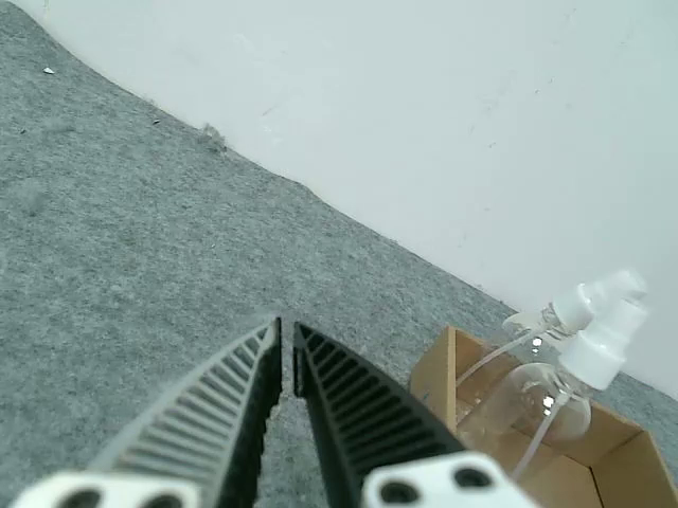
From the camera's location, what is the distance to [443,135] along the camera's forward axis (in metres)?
0.398

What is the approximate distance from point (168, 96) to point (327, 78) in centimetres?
14.9

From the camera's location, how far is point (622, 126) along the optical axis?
1.193 ft

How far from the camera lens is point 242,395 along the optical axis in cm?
10.1

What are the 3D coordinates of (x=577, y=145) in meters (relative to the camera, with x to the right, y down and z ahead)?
(0.195, -0.084, 0.378)

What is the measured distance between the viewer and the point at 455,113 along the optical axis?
387 mm

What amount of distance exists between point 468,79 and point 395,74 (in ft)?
0.185

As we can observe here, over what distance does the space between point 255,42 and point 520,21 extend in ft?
0.668

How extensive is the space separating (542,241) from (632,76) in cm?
14.5

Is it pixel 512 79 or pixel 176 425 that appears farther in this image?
pixel 512 79

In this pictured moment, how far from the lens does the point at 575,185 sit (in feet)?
1.294

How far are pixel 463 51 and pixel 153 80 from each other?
268 mm

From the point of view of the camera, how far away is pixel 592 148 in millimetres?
377

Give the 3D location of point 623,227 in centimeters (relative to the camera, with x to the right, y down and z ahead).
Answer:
(24.7, -2.1, 40.4)

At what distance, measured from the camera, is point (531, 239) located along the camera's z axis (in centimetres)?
42.8

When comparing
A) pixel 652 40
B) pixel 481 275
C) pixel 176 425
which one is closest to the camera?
pixel 176 425

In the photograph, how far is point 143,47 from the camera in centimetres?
41.9

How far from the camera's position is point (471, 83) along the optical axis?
37.2 centimetres

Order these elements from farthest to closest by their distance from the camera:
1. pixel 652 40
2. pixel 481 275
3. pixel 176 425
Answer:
1. pixel 481 275
2. pixel 652 40
3. pixel 176 425

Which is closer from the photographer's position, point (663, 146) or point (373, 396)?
point (373, 396)

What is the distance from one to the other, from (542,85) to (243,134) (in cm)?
25.1

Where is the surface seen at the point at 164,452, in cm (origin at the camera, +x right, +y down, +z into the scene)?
(-2.9, 3.5, 8.4)

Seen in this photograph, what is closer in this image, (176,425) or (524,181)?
(176,425)
